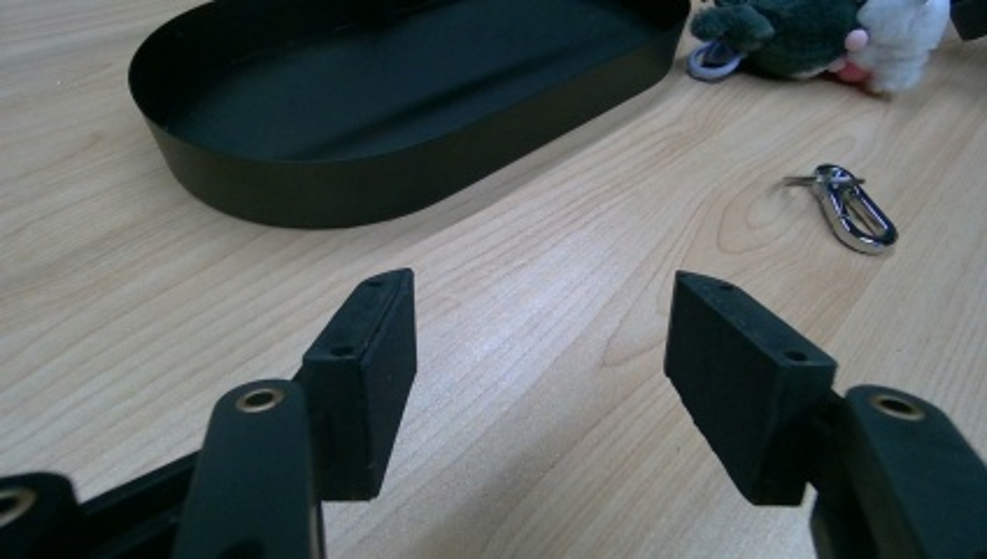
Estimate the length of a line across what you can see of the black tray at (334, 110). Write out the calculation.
Real size ≈ 19.9 cm
Opposite edges: (143, 114), (599, 114)
Apparent size = 599 - 143 = 456 px
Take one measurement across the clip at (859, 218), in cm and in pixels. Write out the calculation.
Real size ≈ 4.1 cm
Opposite edges: (816, 173), (885, 245)
Apparent size = √((885 - 816)² + (245 - 173)²) = 100 px
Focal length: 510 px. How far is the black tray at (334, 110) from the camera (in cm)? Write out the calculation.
Distance = focal length × real size / apparent size = 510 × 19.9 / 456 = 22.3 cm
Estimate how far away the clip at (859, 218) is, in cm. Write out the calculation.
Distance = focal length × real size / apparent size = 510 × 4.1 / 100 = 20.9 cm
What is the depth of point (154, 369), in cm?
14.8
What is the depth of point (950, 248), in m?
0.20
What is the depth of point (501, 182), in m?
0.21
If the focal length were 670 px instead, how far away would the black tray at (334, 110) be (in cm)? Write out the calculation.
Distance = focal length × real size / apparent size = 670 × 19.9 / 456 = 29.2 cm
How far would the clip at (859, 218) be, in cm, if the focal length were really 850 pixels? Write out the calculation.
Distance = focal length × real size / apparent size = 850 × 4.1 / 100 = 34.8 cm
